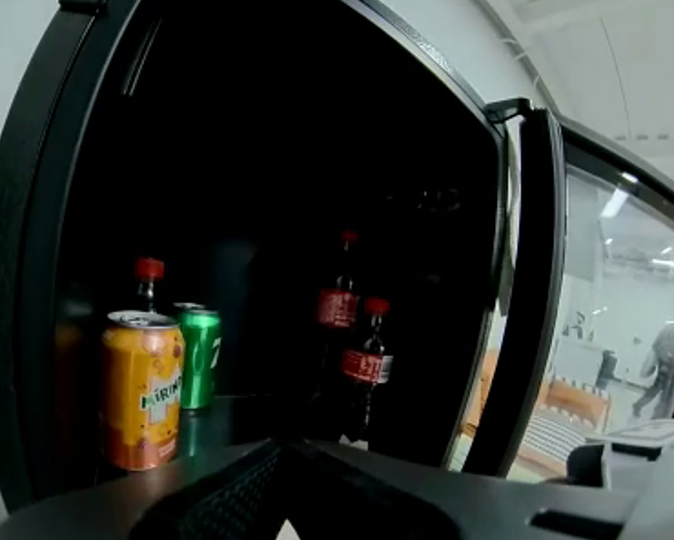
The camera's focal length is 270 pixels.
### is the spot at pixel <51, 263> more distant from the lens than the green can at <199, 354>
no

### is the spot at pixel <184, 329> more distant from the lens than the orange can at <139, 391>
yes

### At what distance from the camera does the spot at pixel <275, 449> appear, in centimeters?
8.6 cm

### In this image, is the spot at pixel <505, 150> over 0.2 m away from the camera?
yes

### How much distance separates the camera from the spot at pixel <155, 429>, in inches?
5.7 in

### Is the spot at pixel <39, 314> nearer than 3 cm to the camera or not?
no

